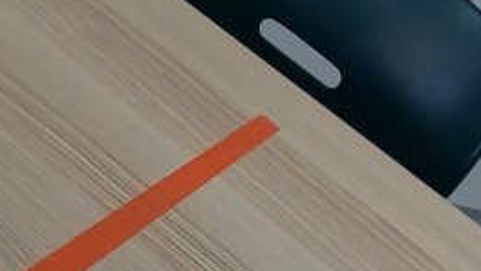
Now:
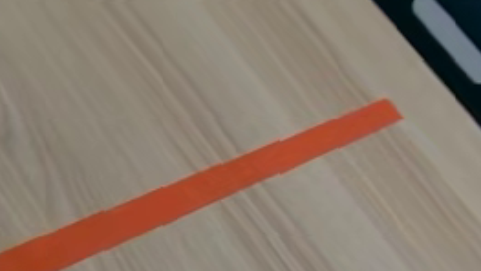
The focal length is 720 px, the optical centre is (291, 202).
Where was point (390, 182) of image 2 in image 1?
[282, 186]
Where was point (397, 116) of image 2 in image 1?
[274, 128]
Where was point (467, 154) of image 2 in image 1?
[341, 149]
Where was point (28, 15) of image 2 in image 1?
out of view
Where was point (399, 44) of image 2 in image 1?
[260, 66]
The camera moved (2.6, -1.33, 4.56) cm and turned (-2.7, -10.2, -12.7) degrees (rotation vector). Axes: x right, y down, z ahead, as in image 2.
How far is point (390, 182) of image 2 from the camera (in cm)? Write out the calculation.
In image 1: (282, 186)
Lens distortion: small
With the camera's turn undone = (282, 186) rotated by (2.7, 10.2, 12.7) degrees = (418, 164)
Shift in x = 418 - 390 = 28 px
Pixels from centre = 418 - 291 = 127 px
Depth = (focal length * move right - pixels from centre * move ahead) / shift = (720 * 2.6 - 127 * 4.56) / 28 = (1872 - 579.12) / 28 = 1292.88 / 28 = 46.2 cm
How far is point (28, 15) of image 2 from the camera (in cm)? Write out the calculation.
In image 1: out of view, so can't triangulate
Depth by eye ~ 41.3 cm
